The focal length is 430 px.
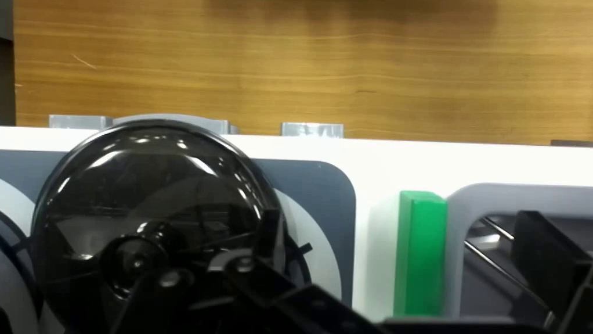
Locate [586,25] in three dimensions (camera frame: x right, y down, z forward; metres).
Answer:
(0.473, -0.231, 0.673)

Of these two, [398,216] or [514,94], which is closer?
[398,216]

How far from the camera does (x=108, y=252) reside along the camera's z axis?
18.0 centimetres

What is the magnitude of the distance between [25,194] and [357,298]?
16.8 cm

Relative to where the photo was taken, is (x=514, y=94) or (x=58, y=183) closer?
(x=58, y=183)

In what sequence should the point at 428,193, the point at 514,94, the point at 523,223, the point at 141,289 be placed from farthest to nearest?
the point at 514,94 → the point at 428,193 → the point at 523,223 → the point at 141,289

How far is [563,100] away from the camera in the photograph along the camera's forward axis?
2.257 ft

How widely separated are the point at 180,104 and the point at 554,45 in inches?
24.58

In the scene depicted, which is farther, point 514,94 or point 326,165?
point 514,94

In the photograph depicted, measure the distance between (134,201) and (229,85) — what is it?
539 millimetres

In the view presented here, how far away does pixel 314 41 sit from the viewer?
69.7 cm

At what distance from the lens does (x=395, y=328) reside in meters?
0.091

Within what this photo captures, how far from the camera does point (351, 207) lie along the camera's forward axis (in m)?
0.201

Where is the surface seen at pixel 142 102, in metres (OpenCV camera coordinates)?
(-0.255, -0.107, 0.725)

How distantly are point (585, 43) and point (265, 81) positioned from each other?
0.529 meters

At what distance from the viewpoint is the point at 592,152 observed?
194 mm

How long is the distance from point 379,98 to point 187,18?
0.339 meters

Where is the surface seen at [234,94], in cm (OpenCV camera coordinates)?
(-10.2, -12.0, 71.4)

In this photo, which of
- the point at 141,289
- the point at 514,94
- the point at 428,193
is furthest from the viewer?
the point at 514,94

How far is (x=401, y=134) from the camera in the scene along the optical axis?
0.706 meters

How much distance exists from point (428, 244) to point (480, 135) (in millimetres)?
591

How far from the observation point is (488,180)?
197 mm

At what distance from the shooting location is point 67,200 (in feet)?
0.655
